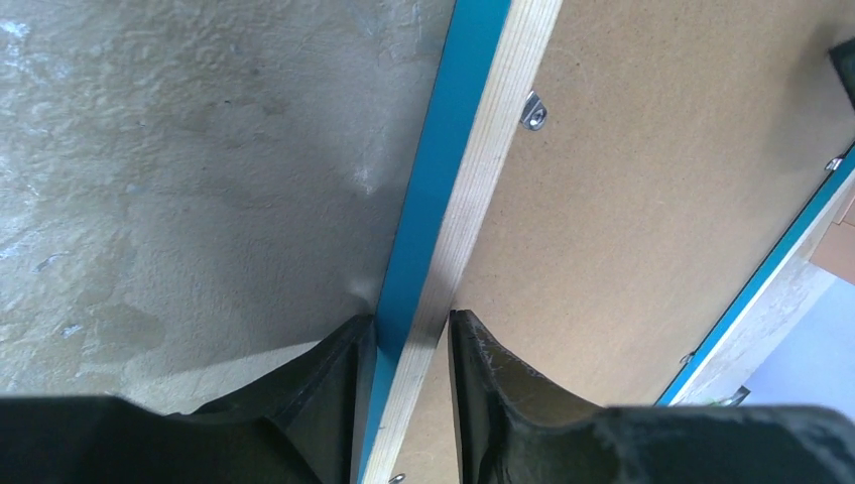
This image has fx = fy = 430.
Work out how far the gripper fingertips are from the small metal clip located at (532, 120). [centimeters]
roughly 7.6 centimetres
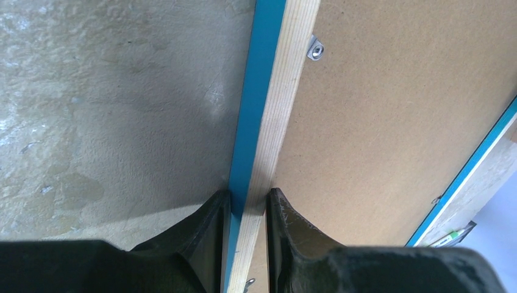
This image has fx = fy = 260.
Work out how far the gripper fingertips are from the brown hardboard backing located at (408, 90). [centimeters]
roughly 12.0 centimetres
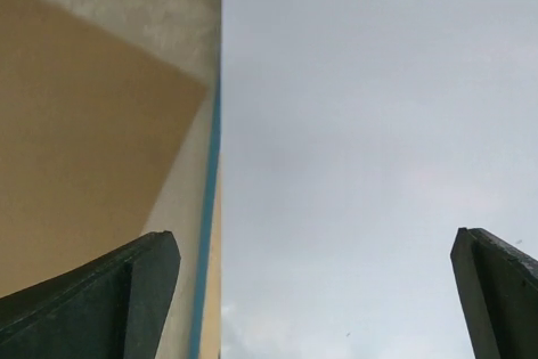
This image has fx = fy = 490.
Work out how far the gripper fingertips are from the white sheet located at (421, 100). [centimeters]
roughly 23.6 centimetres
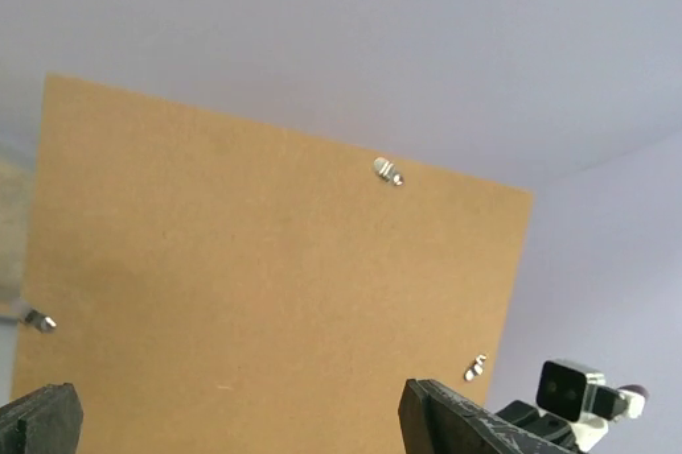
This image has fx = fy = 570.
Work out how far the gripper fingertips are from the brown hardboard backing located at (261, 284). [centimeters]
roughly 15.5 centimetres
